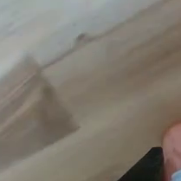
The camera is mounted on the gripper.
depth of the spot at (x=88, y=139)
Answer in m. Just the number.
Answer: 0.141
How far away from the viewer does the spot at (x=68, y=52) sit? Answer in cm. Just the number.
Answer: 13.5
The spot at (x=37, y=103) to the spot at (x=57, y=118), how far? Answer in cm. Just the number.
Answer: 1.2
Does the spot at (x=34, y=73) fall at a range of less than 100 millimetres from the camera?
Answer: no
